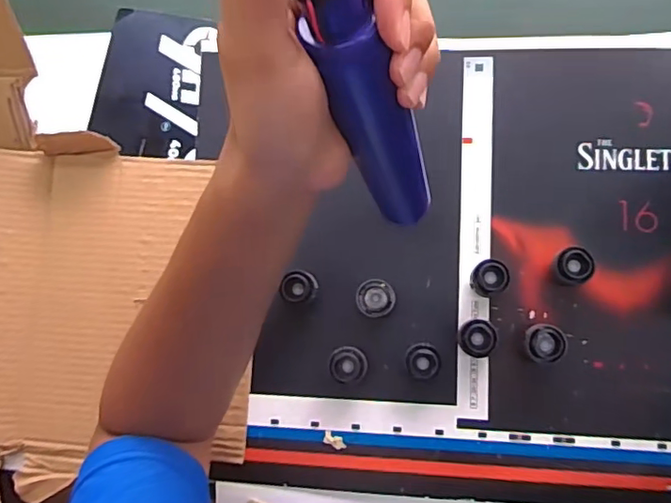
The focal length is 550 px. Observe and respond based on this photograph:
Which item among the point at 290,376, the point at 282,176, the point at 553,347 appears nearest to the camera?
the point at 282,176

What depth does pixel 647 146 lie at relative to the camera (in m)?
0.429

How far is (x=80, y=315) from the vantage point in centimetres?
48.0

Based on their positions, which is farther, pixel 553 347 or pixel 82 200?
pixel 82 200

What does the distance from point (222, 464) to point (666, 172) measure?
0.418m

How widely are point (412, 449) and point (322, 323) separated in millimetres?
120

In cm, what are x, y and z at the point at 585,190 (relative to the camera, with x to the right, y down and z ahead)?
(19.9, -4.9, 43.2)

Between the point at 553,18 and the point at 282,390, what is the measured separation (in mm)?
375

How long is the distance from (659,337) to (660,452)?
8.5 centimetres

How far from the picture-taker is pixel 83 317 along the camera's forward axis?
0.480 m

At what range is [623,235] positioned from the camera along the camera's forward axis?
42.3 cm

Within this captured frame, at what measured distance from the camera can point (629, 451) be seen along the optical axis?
1.321ft

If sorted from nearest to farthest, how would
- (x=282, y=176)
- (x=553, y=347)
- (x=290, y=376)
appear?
(x=282, y=176)
(x=553, y=347)
(x=290, y=376)

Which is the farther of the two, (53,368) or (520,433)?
(53,368)

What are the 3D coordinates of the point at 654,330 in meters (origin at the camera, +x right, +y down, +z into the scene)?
(0.243, 0.060, 0.410)

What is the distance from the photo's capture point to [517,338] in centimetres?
42.2

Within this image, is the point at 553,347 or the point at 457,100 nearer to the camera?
the point at 553,347

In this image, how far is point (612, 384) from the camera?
1.344ft

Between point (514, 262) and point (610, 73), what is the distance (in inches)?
6.70

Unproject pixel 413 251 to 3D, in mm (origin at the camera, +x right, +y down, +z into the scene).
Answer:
(63, 0, 438)

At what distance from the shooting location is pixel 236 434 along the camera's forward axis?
439 mm

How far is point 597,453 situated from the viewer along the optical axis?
0.405 m

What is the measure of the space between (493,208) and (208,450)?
288 mm
